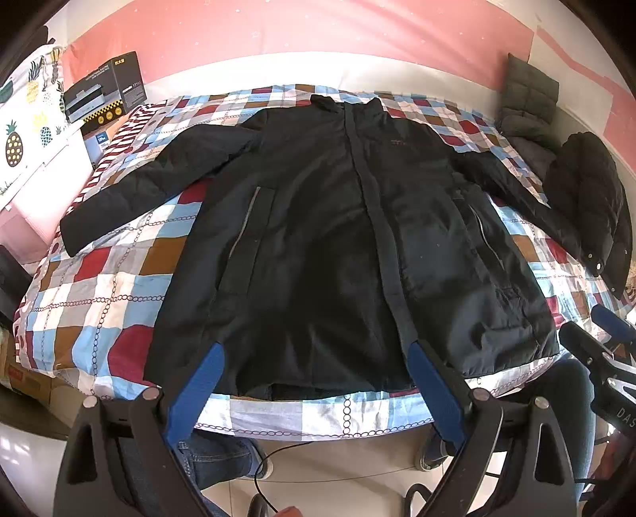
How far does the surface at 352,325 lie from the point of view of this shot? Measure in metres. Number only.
0.213

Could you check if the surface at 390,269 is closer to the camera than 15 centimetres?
no

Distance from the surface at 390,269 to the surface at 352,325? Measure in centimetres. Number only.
8.3

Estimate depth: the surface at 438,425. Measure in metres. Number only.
0.072

